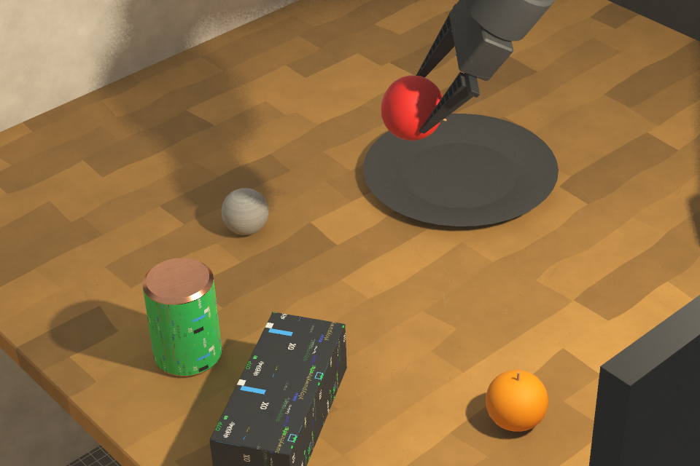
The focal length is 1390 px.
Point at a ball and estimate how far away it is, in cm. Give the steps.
Pixel: (245, 211)
Opposite edges: (222, 211), (268, 211)
Size in the image = 268 − 222 = 46 px
Actual size ≈ 5.5 cm
Distance from the camera = focal length × actual size / size in the image = 1390 × 5.5 / 46 = 166.2 cm
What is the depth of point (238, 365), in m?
1.498
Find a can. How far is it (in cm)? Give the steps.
Pixel: (182, 317)
Opposite edges: (175, 258), (189, 375)
Size in the image = √((189 − 175)² + (375 − 258)²) = 118 px
Actual size ≈ 12.6 cm
Distance from the camera = focal length × actual size / size in the image = 1390 × 12.6 / 118 = 148.4 cm
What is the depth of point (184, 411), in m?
1.444
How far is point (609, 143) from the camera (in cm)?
180.8
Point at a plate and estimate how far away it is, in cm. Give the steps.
Pixel: (462, 172)
Opposite edges: (363, 170), (558, 170)
Size in the image = 558 − 363 = 195 px
Actual size ≈ 24.4 cm
Distance from the camera = focal length × actual size / size in the image = 1390 × 24.4 / 195 = 173.9 cm
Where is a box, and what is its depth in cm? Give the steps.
Pixel: (282, 394)
Opposite edges: (239, 378), (327, 414)
Size in the image = √((327 − 239)² + (414 − 378)²) = 95 px
Actual size ≈ 10.0 cm
Distance from the camera = focal length × actual size / size in the image = 1390 × 10.0 / 95 = 146.3 cm
